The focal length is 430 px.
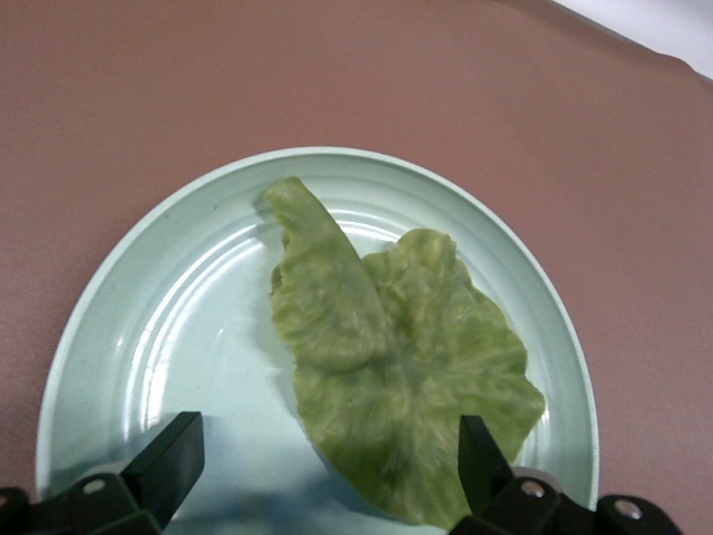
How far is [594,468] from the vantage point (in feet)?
0.626

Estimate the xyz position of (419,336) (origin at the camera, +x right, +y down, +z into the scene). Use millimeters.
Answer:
(25, 27, 183)

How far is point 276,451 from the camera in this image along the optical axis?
0.158m

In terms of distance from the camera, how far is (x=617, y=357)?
24.0cm

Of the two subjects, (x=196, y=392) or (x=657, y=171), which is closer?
(x=196, y=392)

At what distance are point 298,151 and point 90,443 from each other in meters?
0.129

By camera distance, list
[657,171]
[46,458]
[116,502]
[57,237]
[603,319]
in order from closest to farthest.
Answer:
[116,502], [46,458], [57,237], [603,319], [657,171]

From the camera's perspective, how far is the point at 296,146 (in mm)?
206

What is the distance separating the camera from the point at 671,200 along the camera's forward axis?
1.009 ft

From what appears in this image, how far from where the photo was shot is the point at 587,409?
7.94 inches

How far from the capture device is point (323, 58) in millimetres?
231

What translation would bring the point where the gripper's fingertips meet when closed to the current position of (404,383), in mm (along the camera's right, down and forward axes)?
(28, -18, 8)

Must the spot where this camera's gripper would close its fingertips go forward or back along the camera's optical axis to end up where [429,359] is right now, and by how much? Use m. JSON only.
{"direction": "forward", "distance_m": 0.020}

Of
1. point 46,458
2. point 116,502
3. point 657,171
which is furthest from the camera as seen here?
point 657,171

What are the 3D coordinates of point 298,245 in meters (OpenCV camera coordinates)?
(-0.024, -0.010, 0.170)

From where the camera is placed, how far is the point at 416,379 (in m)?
0.178

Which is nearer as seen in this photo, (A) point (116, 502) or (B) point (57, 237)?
(A) point (116, 502)

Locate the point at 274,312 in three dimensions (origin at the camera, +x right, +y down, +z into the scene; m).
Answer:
(-0.032, 0.015, 0.163)

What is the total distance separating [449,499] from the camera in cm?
16.4

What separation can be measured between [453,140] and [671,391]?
191 mm

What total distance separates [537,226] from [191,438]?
209 millimetres

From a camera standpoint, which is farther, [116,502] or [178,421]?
[178,421]

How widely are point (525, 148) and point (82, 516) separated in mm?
272

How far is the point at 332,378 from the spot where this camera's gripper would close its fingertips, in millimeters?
22

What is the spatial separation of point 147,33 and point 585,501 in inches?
11.17

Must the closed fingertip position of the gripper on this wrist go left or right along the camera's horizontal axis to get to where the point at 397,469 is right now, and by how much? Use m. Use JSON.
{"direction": "right", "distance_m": 0.024}

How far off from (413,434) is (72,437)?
11.6 cm
